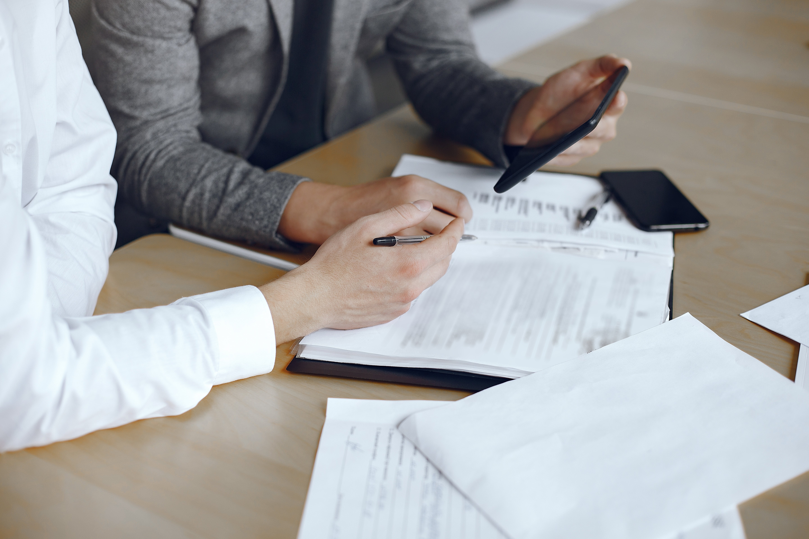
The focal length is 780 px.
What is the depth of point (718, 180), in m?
0.886
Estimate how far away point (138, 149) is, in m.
0.818
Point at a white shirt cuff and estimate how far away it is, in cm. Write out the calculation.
Position in the image: (241, 332)
Endpoints: (232, 288), (249, 376)
Size in pixels = sqrt((249 - 232)**2 + (376 - 288)**2) = 90 px
Physical size ~ 7.0 cm
Distance from the camera = focal length * physical size / size in pixels = 780 * 7.0 / 90 = 60.7 cm
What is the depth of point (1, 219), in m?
0.519
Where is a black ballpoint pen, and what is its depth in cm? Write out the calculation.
Position in the image: (411, 240)
Endpoints: (374, 242), (476, 237)
Size in pixels = sqrt((476 - 374)**2 + (242 - 237)**2) = 102 px
Physical size ~ 8.5 cm
Distance from the camera = focal length * physical size / size in pixels = 780 * 8.5 / 102 = 65.0 cm
